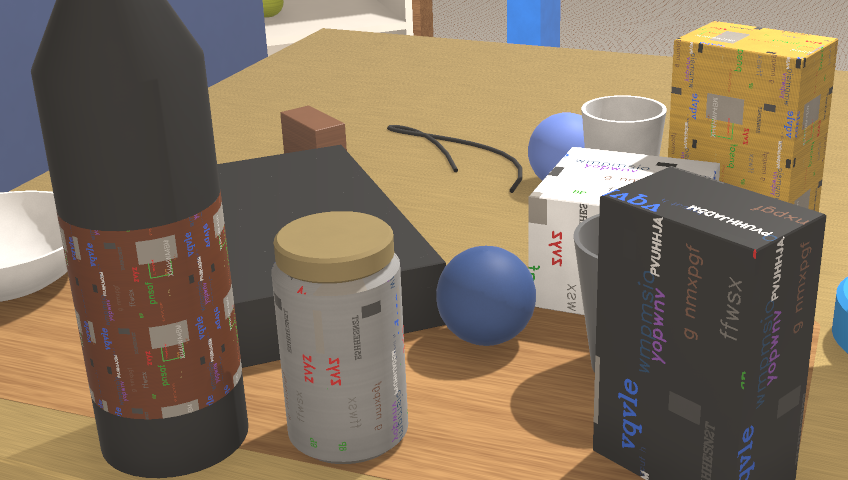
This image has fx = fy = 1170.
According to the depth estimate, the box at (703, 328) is 0.581m from the camera.
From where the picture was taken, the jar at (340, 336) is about 0.631m away.
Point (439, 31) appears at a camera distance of 4.487m.
